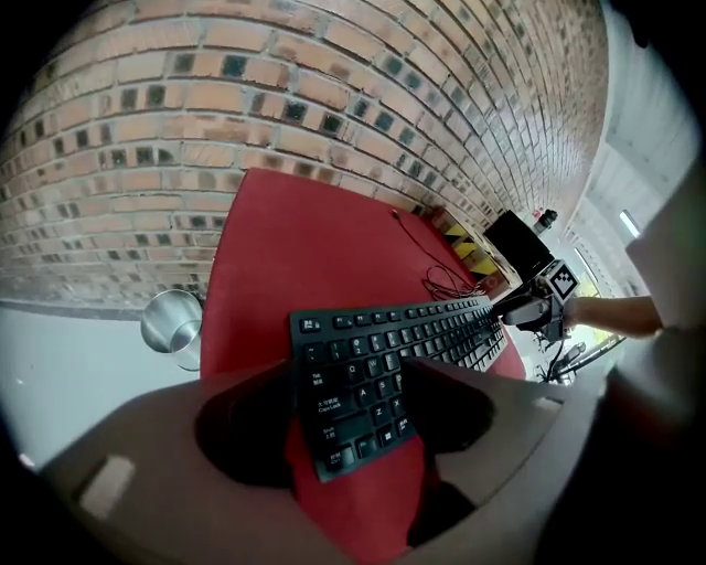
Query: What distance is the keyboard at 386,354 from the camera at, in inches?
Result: 5.4 in
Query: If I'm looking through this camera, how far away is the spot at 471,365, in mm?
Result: 186 mm
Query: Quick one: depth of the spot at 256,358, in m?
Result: 0.112 m
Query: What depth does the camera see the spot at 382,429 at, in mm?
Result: 100 mm
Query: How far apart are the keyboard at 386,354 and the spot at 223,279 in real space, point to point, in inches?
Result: 6.6 in
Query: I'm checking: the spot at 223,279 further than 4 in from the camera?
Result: yes
